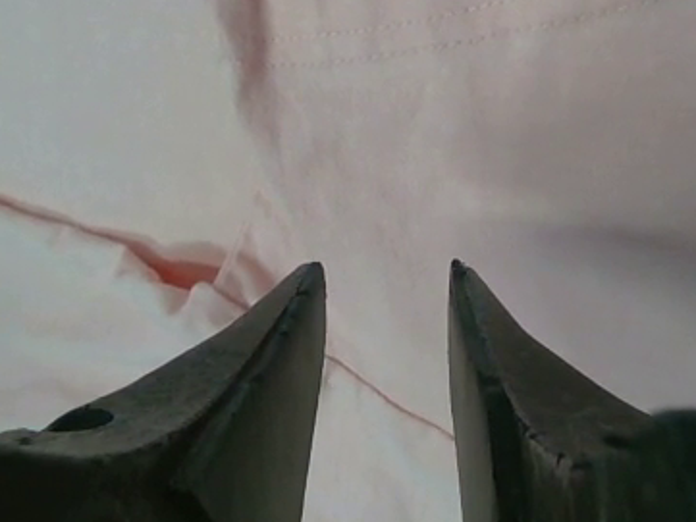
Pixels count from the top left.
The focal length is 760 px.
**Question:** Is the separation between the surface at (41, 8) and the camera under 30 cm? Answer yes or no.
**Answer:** Yes

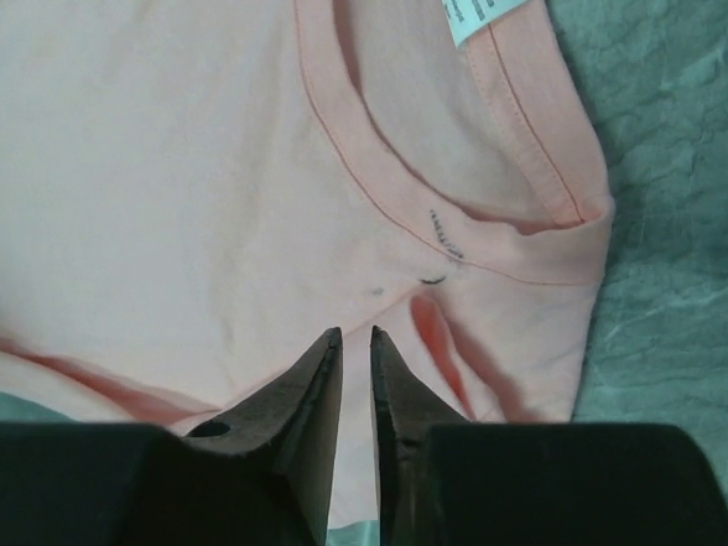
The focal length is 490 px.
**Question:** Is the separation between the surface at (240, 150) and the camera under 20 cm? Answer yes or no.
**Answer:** No

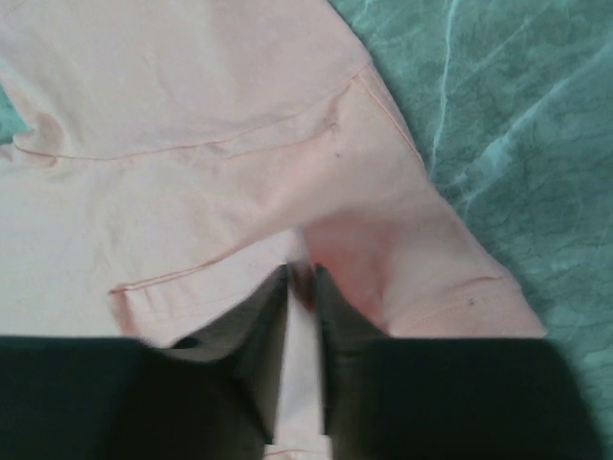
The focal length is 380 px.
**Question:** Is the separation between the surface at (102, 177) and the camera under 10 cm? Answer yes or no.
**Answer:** No

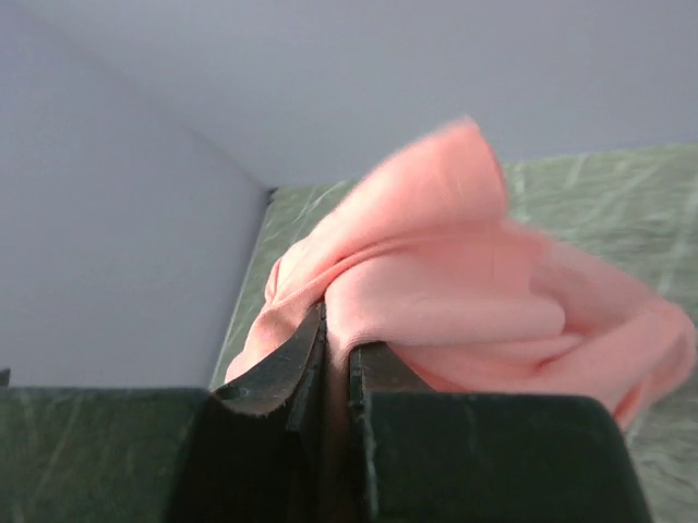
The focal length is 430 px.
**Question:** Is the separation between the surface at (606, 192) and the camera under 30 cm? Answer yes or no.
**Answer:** No

